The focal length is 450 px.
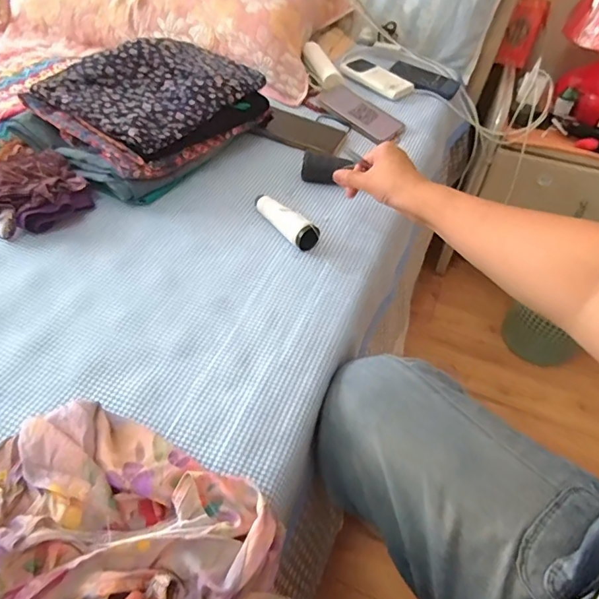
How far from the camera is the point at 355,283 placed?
22.77 inches

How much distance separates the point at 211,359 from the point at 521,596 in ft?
1.19

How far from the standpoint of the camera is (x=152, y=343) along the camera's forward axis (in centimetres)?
48.8

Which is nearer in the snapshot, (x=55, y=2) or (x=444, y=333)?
(x=55, y=2)

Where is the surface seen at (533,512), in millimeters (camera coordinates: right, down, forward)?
(209, 191, 401)

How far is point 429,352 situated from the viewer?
1.13 m

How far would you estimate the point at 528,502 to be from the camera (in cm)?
40.5

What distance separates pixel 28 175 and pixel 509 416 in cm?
104.3

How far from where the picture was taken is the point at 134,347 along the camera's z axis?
48.4 centimetres

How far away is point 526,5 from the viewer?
1.16 m

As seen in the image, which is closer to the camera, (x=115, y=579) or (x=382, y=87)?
(x=115, y=579)

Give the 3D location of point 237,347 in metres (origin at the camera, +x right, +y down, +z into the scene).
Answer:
(-0.070, 0.054, 0.496)

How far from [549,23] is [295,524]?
1.34 metres

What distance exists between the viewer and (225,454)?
1.347 feet

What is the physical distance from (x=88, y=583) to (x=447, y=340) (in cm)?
102.6

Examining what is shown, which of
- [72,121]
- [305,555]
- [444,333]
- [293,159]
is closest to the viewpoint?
[305,555]

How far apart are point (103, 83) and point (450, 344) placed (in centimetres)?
95.4

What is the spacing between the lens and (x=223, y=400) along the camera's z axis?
451 mm

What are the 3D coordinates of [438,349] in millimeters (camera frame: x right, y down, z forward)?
(353, 129, 1142)

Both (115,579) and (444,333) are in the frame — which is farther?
(444,333)

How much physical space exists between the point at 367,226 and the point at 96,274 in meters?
0.37

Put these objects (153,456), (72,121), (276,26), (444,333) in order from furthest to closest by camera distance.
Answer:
(444,333)
(276,26)
(72,121)
(153,456)

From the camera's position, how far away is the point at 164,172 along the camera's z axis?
2.077 feet
